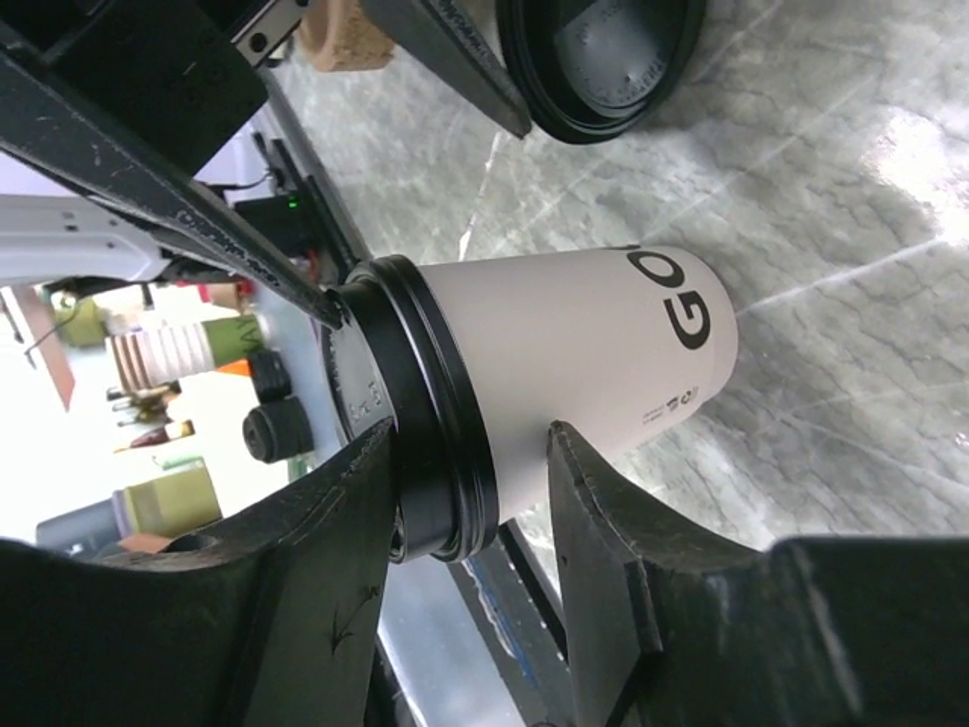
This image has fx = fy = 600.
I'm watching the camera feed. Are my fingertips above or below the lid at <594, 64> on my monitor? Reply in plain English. The fingertips appear below the lid at <594, 64> in the shot.
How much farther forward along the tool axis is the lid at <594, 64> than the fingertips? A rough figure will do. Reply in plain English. The approach depth from the fingertips to the lid at <594, 64> is about 14 cm.
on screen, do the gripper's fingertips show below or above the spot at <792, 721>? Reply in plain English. The gripper's fingertips appear above the spot at <792, 721> in the image.
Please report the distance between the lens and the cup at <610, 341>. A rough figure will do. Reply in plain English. The depth of the cup at <610, 341> is 16 cm.
